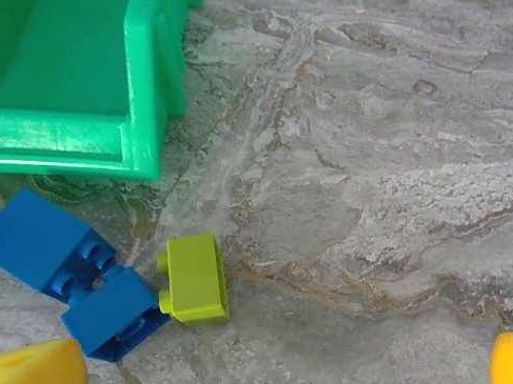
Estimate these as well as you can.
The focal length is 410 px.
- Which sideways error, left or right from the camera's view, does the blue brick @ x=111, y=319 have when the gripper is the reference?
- left
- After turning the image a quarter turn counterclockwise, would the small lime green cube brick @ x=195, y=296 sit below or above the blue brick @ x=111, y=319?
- above
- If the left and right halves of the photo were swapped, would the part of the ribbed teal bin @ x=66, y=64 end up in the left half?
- no
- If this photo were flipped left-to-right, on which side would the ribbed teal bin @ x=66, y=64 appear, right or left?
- right
